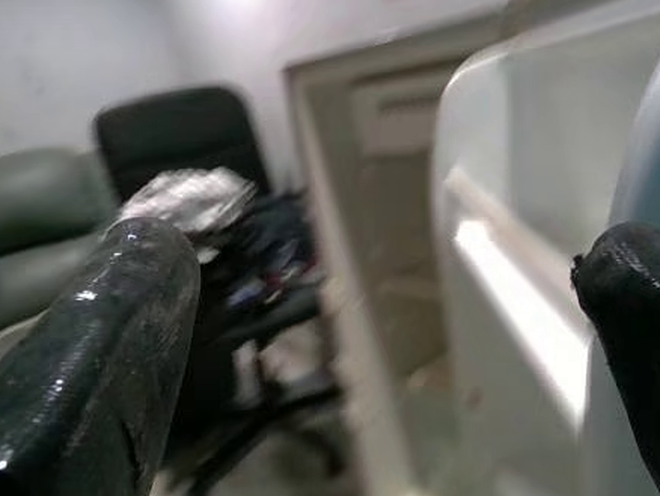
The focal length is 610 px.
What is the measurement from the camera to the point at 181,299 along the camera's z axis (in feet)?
0.285

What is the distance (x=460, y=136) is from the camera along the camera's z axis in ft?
1.506

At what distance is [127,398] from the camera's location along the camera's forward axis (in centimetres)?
6.9

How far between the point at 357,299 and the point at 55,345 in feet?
2.924

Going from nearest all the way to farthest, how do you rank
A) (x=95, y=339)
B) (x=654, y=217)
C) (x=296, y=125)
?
(x=95, y=339) → (x=654, y=217) → (x=296, y=125)

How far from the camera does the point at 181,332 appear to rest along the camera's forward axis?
8.7 cm

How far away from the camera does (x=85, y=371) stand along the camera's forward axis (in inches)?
2.49

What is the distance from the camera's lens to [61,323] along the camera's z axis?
68 millimetres

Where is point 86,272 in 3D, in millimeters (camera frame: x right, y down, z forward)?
(-31, 3, 79)

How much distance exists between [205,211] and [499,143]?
3.911ft

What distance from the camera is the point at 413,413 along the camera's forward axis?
38.92 inches

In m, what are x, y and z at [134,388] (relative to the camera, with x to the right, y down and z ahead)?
(-0.022, 0.016, 0.071)

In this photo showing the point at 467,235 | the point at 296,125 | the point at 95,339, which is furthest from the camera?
the point at 296,125

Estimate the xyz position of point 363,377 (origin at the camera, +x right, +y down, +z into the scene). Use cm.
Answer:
(5.5, 20.8, 97.4)

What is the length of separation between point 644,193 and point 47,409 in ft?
0.344

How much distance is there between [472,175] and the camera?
46.1cm

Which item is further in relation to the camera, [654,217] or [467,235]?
[467,235]

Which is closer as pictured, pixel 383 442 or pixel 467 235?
pixel 467 235

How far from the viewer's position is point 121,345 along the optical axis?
0.069 m

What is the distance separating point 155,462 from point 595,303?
69 mm

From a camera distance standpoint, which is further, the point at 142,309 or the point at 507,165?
the point at 507,165

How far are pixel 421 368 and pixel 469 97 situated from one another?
62.8 cm
